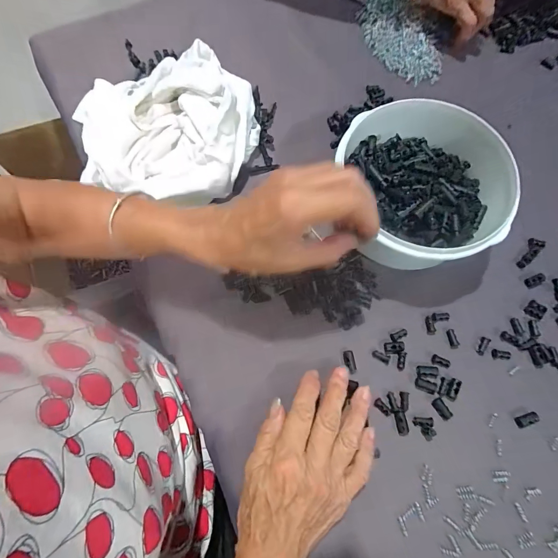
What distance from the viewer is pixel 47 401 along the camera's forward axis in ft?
0.67

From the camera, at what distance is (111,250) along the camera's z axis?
272mm

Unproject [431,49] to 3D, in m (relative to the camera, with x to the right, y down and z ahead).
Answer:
(0.197, -0.296, 0.421)

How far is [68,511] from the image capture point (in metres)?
0.18

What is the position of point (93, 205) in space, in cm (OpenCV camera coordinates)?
(-15.2, -6.0, 26.7)

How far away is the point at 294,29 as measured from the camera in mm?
477

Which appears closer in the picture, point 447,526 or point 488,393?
point 447,526

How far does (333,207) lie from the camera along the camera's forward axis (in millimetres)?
210

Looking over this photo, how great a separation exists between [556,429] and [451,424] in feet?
0.31

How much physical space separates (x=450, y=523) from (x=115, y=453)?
27.9 centimetres

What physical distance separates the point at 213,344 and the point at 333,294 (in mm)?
131

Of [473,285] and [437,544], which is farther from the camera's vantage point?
[473,285]

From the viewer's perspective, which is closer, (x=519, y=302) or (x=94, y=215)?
(x=94, y=215)

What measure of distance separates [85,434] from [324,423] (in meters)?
0.18

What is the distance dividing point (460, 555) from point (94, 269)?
40.7 centimetres

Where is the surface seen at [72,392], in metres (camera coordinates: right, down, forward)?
(-0.142, 0.078, 0.225)

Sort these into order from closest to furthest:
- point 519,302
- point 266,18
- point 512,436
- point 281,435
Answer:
point 281,435 < point 512,436 < point 519,302 < point 266,18

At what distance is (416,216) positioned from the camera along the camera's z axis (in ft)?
0.92

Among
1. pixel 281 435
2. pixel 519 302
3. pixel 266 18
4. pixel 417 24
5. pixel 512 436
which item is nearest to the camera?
pixel 281 435

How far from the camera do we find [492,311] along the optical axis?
1.087ft

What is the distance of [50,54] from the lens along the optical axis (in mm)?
476

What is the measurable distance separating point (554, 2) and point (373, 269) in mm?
466

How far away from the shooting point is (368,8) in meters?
0.44
